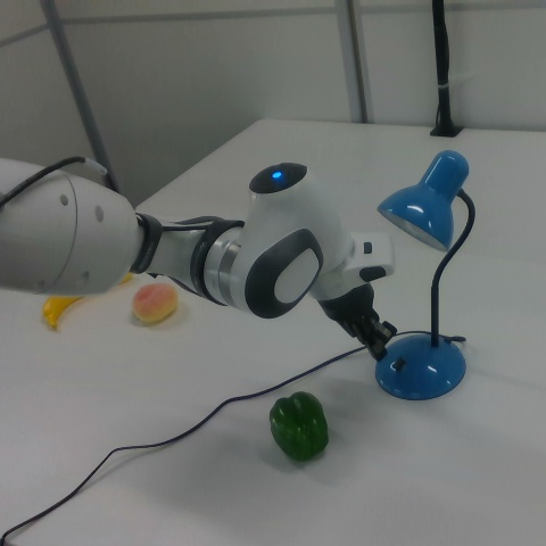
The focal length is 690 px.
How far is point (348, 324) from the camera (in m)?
0.969
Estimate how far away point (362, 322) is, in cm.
93.7
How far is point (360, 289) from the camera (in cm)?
89.8
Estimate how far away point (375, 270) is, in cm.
86.0
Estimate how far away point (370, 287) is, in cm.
92.3
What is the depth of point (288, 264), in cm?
76.0
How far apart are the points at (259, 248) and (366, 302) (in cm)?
20.6
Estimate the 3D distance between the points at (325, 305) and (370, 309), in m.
0.062
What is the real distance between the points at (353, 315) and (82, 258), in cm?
40.9
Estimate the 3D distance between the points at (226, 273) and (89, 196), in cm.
21.1
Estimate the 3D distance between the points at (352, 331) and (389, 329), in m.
0.068
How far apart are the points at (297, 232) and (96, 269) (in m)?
0.249
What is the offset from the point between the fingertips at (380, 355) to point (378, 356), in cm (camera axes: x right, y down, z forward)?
-0.4, 0.0, -1.4
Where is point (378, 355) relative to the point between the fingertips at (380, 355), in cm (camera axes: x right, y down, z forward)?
-0.4, -0.2, -1.5
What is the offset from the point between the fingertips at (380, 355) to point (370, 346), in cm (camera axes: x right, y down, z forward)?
-1.6, -1.8, -4.1
